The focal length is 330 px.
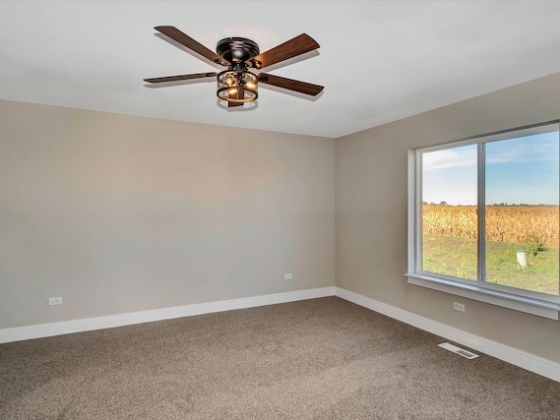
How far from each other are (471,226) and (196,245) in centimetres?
329

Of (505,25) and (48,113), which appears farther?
(48,113)

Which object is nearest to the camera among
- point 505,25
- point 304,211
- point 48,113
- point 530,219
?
point 505,25

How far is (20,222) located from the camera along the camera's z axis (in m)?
3.57

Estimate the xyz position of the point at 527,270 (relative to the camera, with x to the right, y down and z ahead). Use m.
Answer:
(2.27, 0.55, 3.07)

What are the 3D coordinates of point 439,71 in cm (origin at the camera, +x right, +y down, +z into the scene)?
(130, -113, 273)

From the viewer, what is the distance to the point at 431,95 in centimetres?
332

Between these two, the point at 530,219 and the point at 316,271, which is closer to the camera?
the point at 530,219

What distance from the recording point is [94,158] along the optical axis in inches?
154

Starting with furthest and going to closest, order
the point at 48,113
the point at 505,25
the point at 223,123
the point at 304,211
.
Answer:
the point at 304,211
the point at 223,123
the point at 48,113
the point at 505,25

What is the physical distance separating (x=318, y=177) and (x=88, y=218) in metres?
3.25

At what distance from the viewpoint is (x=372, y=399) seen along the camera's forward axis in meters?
2.46

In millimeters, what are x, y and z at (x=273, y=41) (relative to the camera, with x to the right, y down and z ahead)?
(-46, -1131, 2248)

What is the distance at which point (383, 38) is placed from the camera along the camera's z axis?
2220 mm

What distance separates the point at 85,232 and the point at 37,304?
0.89 m

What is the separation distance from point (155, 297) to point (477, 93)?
4240mm

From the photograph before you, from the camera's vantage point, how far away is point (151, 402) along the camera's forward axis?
2.41 meters

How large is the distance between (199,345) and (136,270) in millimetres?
1328

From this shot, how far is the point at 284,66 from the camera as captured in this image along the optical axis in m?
2.60

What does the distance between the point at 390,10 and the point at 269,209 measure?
3341mm

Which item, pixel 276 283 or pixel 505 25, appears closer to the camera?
pixel 505 25

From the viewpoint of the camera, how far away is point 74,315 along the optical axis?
3.79 metres

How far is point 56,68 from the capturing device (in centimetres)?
269
